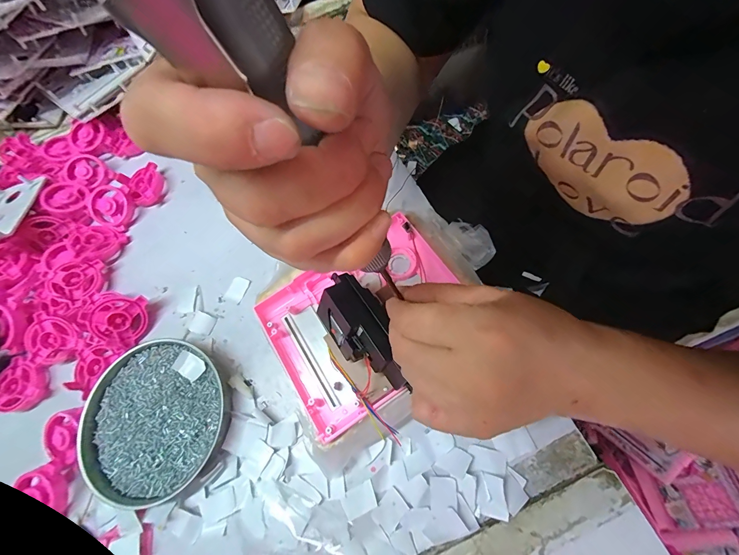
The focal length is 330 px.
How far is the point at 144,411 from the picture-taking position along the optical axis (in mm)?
313

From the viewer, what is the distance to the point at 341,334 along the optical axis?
258mm

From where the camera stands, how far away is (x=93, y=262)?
36.8cm

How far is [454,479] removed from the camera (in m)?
0.261

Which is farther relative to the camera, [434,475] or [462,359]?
[434,475]

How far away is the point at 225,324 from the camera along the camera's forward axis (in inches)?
13.53

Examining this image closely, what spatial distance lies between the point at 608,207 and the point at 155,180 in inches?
18.36

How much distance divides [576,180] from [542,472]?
22.4cm

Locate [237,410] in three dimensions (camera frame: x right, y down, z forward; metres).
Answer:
(-0.121, 0.122, 0.303)

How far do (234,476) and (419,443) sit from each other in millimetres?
162

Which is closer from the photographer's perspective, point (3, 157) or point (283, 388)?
point (283, 388)

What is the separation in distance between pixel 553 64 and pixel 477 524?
0.328 metres

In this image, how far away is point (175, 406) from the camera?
31.3 cm

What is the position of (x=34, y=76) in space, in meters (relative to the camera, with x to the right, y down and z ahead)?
(-0.454, -0.272, 0.448)

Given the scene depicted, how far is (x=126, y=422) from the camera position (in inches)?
12.17

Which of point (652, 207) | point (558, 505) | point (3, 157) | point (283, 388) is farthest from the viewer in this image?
point (3, 157)

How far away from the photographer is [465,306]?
16.8 cm

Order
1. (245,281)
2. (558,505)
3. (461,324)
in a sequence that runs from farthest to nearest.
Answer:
(245,281)
(558,505)
(461,324)

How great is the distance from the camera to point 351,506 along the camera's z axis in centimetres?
26.8

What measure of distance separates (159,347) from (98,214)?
0.651ft

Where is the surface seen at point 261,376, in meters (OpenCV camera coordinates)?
(-0.104, 0.096, 0.320)

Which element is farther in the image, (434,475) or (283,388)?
(283,388)

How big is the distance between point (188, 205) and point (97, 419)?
9.71 inches
